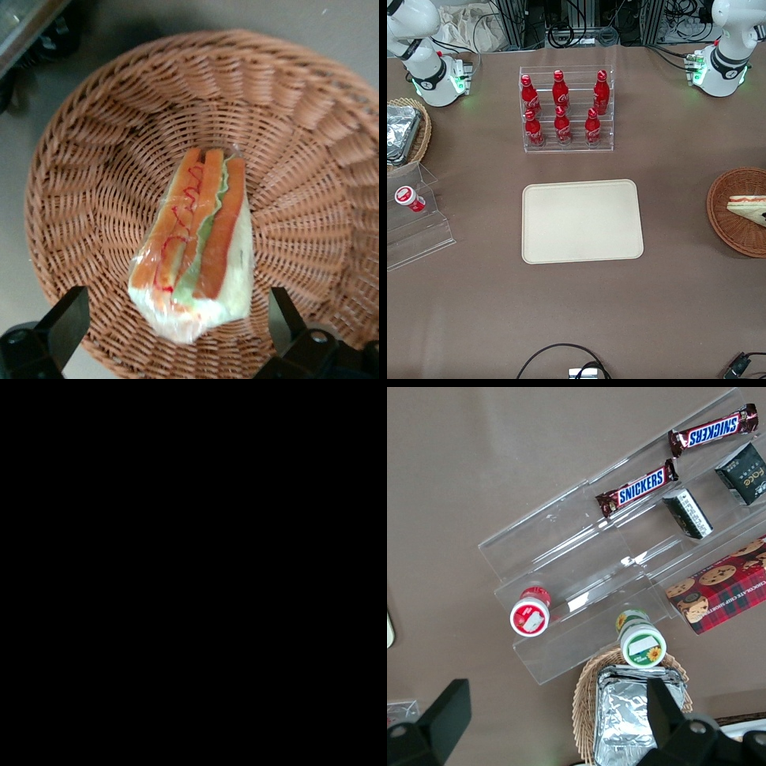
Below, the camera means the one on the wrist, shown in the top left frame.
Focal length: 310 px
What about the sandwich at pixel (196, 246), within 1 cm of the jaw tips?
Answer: Nope
